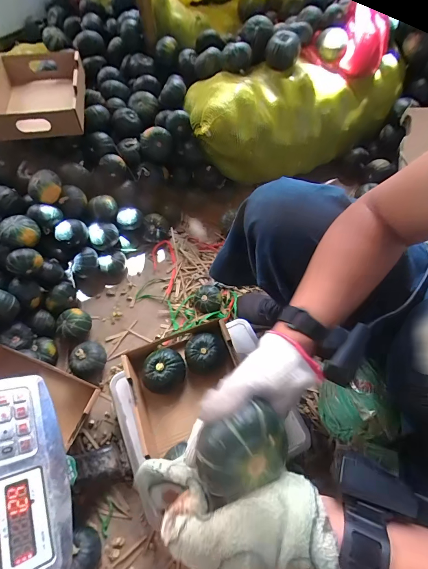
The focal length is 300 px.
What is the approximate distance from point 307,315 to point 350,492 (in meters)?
0.171

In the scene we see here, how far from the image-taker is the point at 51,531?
0.354m

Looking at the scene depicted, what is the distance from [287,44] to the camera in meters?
0.900

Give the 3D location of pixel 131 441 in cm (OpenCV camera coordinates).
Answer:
(-16.3, 30.8, 59.4)

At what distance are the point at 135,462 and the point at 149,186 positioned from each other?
0.684 m

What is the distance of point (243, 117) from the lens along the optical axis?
79.9 cm

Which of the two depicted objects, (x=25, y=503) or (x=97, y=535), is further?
(x=97, y=535)

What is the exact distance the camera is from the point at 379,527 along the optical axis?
26.5 centimetres

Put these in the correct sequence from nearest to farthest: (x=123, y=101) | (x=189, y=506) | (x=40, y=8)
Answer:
(x=189, y=506), (x=123, y=101), (x=40, y=8)

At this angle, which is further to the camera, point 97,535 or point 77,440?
point 77,440

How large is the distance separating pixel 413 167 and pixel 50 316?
2.617 feet

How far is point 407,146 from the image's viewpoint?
83.8 centimetres

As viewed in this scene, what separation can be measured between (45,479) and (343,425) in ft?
1.533

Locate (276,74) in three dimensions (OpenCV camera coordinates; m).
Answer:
(0.170, -0.574, 0.826)

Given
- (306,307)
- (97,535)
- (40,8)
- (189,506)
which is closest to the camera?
(189,506)

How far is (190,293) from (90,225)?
1.083 ft

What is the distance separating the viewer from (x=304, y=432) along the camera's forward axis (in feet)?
1.918

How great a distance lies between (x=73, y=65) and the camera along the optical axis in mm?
815

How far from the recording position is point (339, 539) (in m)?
0.256

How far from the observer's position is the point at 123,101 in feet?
2.836

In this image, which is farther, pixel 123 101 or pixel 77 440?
pixel 123 101

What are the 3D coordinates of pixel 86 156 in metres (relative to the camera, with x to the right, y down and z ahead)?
(-0.359, -0.360, 0.847)

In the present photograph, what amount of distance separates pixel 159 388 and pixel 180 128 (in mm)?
670
